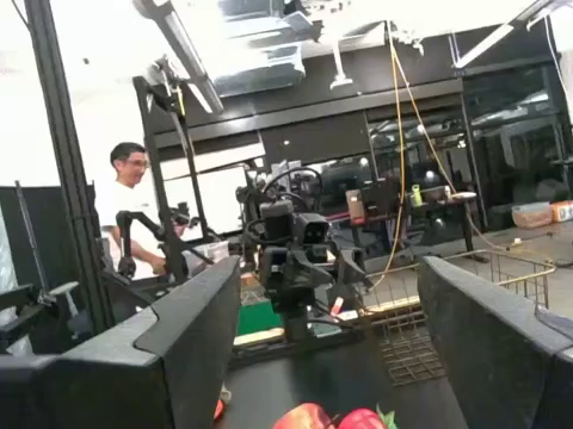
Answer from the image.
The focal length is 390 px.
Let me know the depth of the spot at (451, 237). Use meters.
About 4.322 m.
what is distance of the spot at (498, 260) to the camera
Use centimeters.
About 371.4 cm.
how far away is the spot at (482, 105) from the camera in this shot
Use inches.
About 178.3 in.
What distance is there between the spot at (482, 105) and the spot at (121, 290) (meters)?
About 4.857 m.
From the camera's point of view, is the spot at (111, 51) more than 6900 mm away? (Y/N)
N.
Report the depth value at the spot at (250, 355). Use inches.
About 29.5 in.
